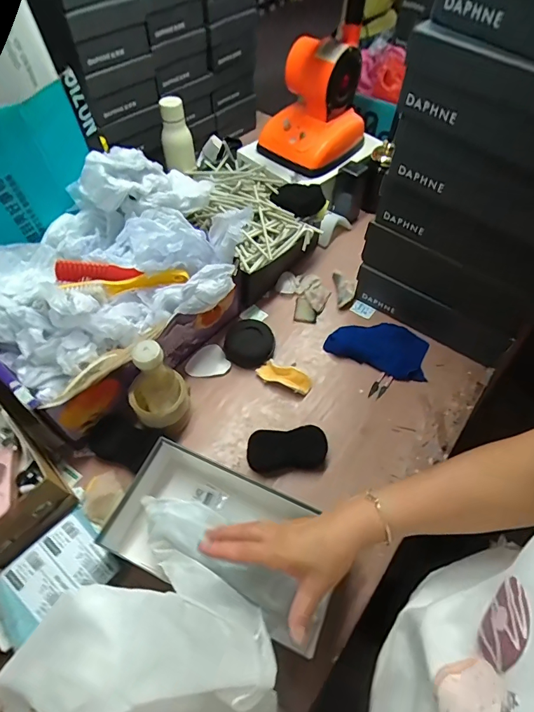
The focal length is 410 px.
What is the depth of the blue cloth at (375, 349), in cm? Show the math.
Edges: (325, 340), (426, 379)
Physical size across the line of sight ≈ 20.8 cm
Apparent size = sqrt((426 - 325)^2 + (379 - 340)^2) = 108 px
Distance from the camera = focal length * physical size / apparent size = 410 * 20.8 / 108 = 79.0 cm
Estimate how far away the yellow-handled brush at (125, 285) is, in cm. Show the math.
Edges: (62, 288), (185, 271)
Physical size across the line of sight ≈ 20.2 cm
Apparent size = sqrt((185 - 62)^2 + (288 - 271)^2) = 124 px
Distance from the camera = focal length * physical size / apparent size = 410 * 20.2 / 124 = 66.8 cm
